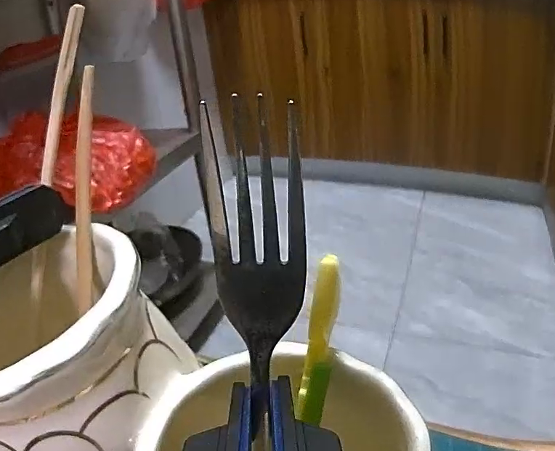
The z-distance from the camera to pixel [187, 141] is 87 cm.
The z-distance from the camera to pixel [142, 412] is 12 cm.
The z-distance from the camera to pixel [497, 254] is 121 cm.
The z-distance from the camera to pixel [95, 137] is 68 cm.
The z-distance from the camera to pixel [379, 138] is 152 cm.
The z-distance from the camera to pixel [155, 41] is 128 cm.
